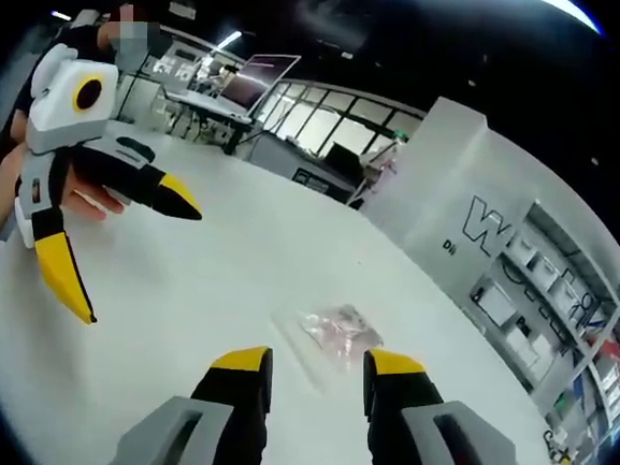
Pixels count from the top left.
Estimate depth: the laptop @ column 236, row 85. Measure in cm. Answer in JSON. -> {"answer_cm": 67.7}
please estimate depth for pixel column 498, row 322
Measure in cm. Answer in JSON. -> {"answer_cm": 154.8}
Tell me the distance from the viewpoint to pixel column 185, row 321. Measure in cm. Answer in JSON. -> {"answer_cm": 15.8}
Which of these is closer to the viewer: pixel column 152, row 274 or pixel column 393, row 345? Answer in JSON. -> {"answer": "pixel column 152, row 274"}
